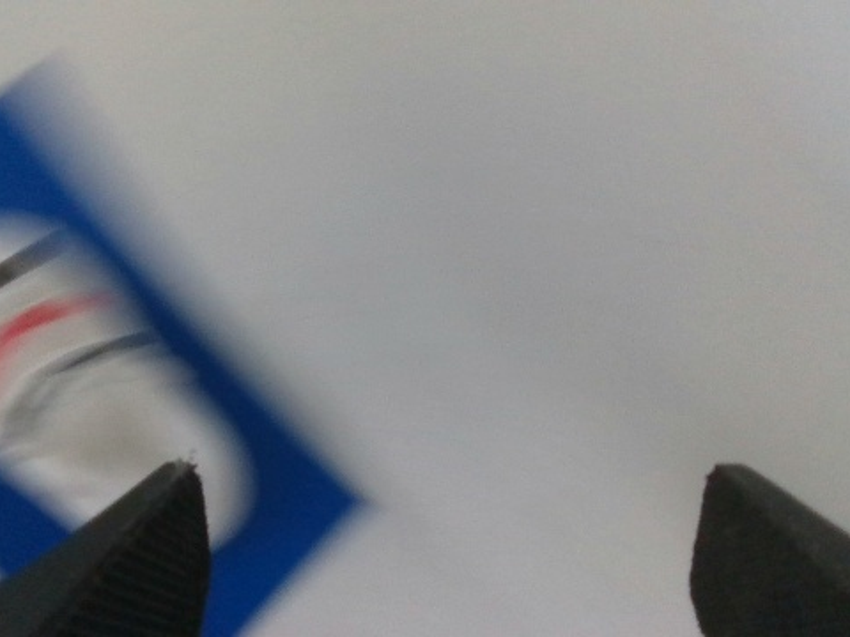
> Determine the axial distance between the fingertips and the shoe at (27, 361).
Looks like 13.6 centimeters.
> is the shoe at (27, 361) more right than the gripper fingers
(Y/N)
N.
